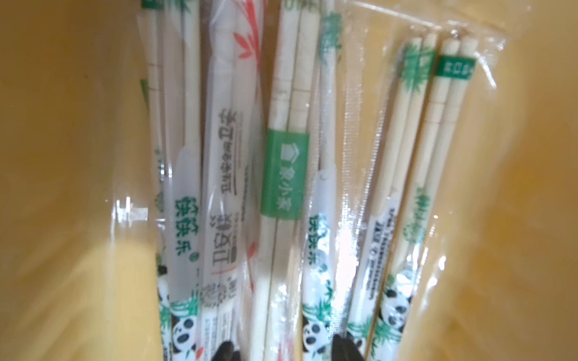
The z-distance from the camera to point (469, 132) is 11.2 cm.
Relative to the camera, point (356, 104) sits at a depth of 10.3 cm.
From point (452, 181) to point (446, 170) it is 0.6 cm.
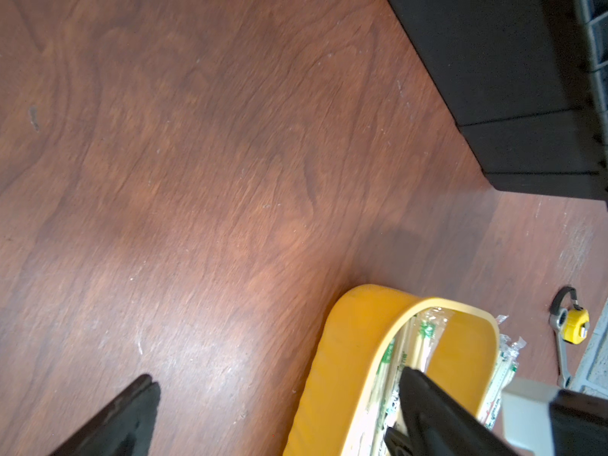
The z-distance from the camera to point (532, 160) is 24.0 cm.
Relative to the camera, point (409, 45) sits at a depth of 21.2 cm.
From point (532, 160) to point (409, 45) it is 14.3 cm.
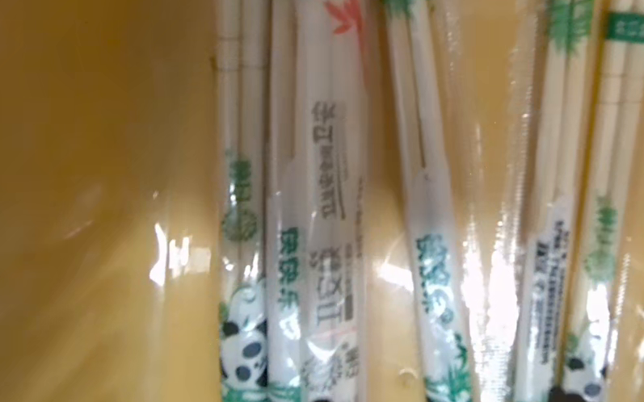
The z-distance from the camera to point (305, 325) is 13.4 cm.
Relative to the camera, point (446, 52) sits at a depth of 11.7 cm.
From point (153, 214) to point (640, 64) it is 11.8 cm.
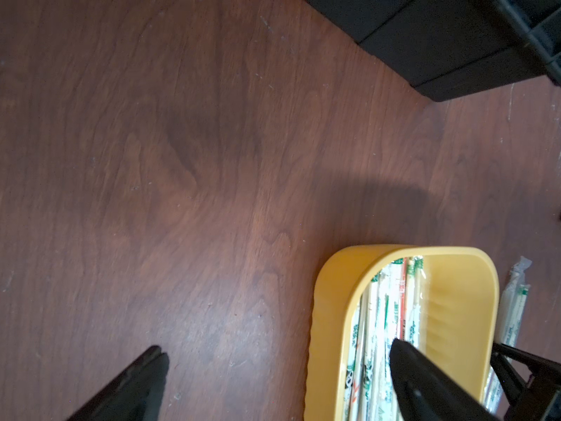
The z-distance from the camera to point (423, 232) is 25.7 cm.
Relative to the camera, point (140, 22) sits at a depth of 15.2 cm.
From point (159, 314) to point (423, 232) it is 26.3 cm.
